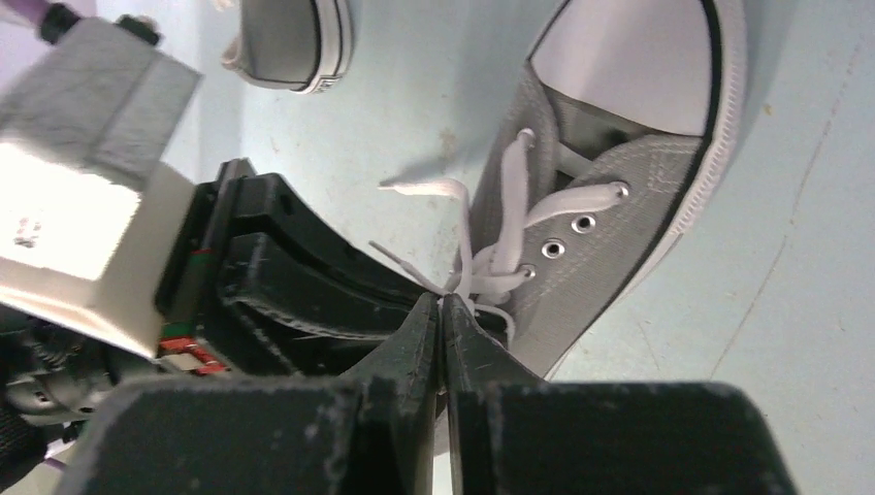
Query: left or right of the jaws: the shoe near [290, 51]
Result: Left.
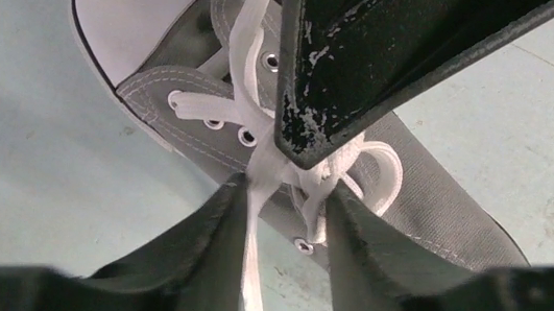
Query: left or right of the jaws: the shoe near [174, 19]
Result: Left.
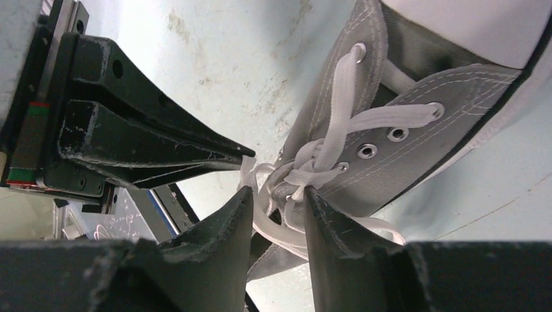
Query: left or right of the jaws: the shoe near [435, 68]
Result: Right.
